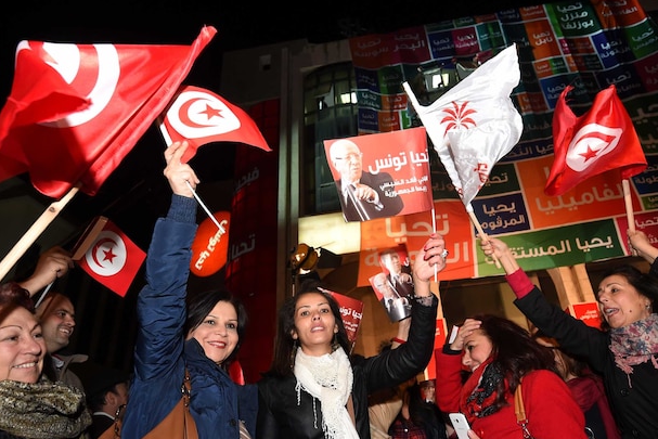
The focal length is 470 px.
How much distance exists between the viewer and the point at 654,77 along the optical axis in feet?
24.0

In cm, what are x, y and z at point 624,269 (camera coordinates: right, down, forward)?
(189, 32, 288)

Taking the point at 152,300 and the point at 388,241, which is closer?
the point at 152,300

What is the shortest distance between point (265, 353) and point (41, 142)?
5.77 meters

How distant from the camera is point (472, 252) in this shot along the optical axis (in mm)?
6463

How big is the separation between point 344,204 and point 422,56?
5872mm

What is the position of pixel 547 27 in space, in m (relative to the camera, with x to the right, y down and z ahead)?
(4.05, -3.52, 8.75)

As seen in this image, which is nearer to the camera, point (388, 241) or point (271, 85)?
point (388, 241)

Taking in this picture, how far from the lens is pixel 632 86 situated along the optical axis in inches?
292

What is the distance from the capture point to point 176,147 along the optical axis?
2438 mm

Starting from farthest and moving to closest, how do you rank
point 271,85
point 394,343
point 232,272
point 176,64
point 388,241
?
point 271,85
point 232,272
point 388,241
point 394,343
point 176,64

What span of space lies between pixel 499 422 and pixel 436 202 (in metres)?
5.06

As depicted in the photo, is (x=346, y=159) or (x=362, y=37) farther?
(x=362, y=37)

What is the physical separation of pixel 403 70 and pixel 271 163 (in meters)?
3.08

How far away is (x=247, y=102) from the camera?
10639mm

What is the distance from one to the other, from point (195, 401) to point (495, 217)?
18.0 feet

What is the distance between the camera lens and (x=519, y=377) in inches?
94.6

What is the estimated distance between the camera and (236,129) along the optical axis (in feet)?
9.35

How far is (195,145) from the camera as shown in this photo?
2.66m

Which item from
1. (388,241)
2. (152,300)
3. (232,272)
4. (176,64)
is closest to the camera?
(152,300)

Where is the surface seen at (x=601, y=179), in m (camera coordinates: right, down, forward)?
(3.84, -0.57, 6.48)

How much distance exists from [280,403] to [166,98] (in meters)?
1.65

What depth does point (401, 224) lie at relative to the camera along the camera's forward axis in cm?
692
